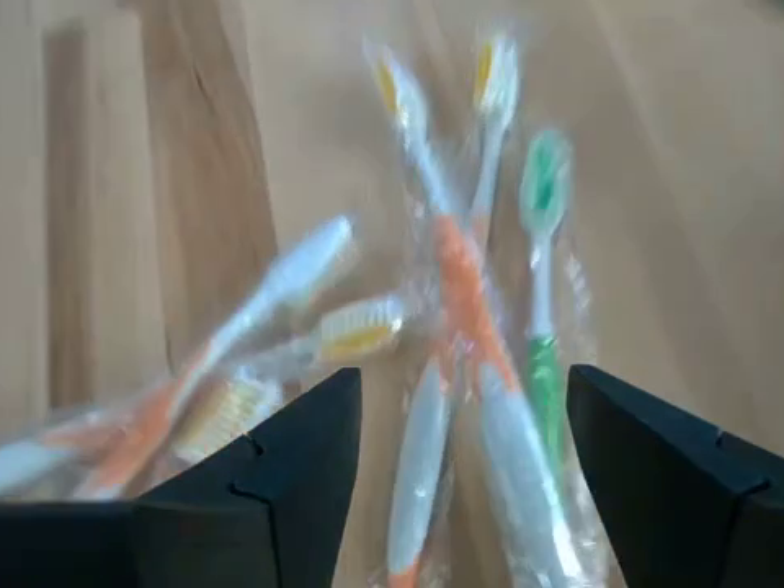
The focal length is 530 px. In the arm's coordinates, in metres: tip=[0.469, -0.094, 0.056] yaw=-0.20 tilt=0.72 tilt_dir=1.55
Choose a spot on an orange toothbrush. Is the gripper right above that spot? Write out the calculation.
Orange toothbrush: at (459, 311)
Going straight down, the gripper lands at: (482, 408)
Gap right in the image ≈ -0.006 m
Gap up in the image ≈ 0.030 m
Image right, in the arm's axes = (cos(yaw), sin(yaw)) = (cos(-0.20), sin(-0.20)) = (0.980, -0.199)
Image up, in the arm's axes = (-sin(yaw), cos(yaw)) = (0.199, 0.980)
Move = gap right × image right + gap up × image up = -0.006 × (0.980, -0.199) + 0.030 × (0.199, 0.980) = (0.000, 0.031) m
Goal = tip + move = (0.469, -0.094) + (0.000, 0.031) = (0.469, -0.063) m
Distance to move = √(0.000² + 0.031²) = 0.031 m
Lined up (within 0.02 m)? 0.031 ≥ 0.02, so no
